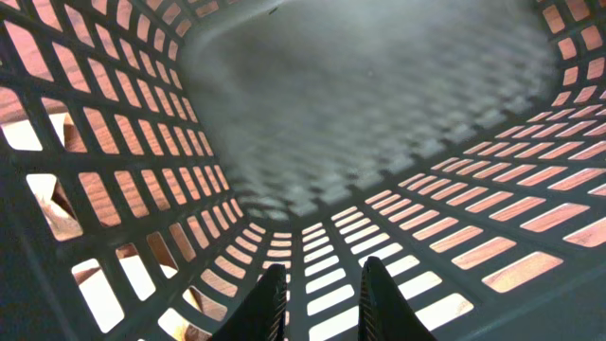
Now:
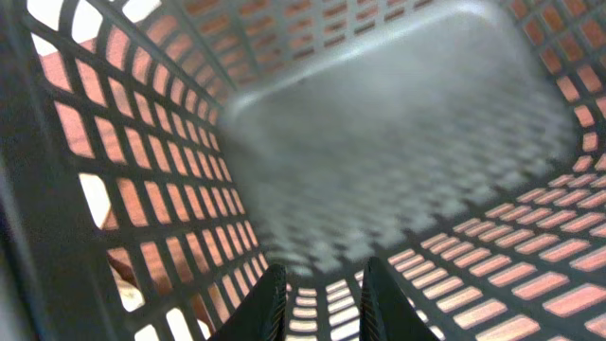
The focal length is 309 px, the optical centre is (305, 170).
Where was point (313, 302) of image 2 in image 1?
[289, 244]
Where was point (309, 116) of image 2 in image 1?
[280, 51]
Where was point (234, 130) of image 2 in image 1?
[197, 67]
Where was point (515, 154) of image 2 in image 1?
[496, 92]
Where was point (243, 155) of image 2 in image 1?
[209, 95]
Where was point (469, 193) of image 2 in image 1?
[447, 132]
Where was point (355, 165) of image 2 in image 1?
[331, 104]
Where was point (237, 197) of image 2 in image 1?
[204, 139]
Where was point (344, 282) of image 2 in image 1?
[320, 225]
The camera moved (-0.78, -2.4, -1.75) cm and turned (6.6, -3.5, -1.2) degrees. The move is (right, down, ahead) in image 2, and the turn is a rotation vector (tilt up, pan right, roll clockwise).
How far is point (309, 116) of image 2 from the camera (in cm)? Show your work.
Match in image 1: (280, 51)
Lens distortion: small
With the camera's turn undone = (280, 51) rotated by (-6.6, 3.5, 1.2) degrees = (302, 90)
Parallax in y = 90 - 116 = -26 px
Pixels from centre = 90 - 170 = -80 px
Depth = (focal length × move down - pixels from centre × move ahead) / parallax = (309 × (-2.4) - (-80) × (-1.75)) / (-26) = (-741.6 - 140) / (-26) = -881.6 / (-26) = 33.9 cm
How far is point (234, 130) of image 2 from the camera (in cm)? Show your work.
Match in image 1: (197, 67)
Lens distortion: small
With the camera's turn undone = (197, 67) rotated by (-6.6, 3.5, 1.2) degrees = (222, 105)
Parallax in y = 105 - 130 = -25 px
Pixels from centre = 105 - 170 = -65 px
Depth = (focal length × move down - pixels from centre × move ahead) / parallax = (309 × (-2.4) - (-65) × (-1.75)) / (-25) = (-741.6 - 113.75) / (-25) = -855.35 / (-25) = 34.2 cm
